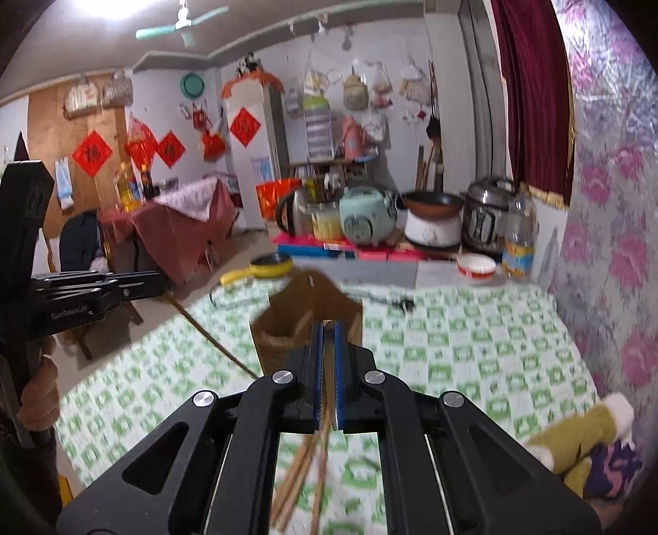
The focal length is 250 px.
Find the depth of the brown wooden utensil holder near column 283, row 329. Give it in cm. 38.5 centimeters
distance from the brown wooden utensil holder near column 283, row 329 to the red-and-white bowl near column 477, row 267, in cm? 55.5 centimeters
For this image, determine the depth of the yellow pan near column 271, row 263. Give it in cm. 84.0 centimeters
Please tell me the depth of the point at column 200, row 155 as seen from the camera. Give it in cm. 257.5 centimeters
